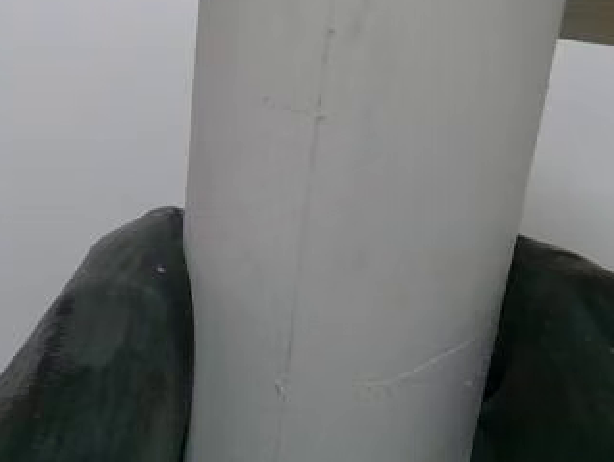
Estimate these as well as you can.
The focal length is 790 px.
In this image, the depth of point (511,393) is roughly 8 centimeters.
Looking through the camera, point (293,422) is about 8 centimeters away.
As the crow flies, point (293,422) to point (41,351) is 3 centimeters.
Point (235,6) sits 7 centimeters from the camera.
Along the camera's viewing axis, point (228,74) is 7 centimeters out.
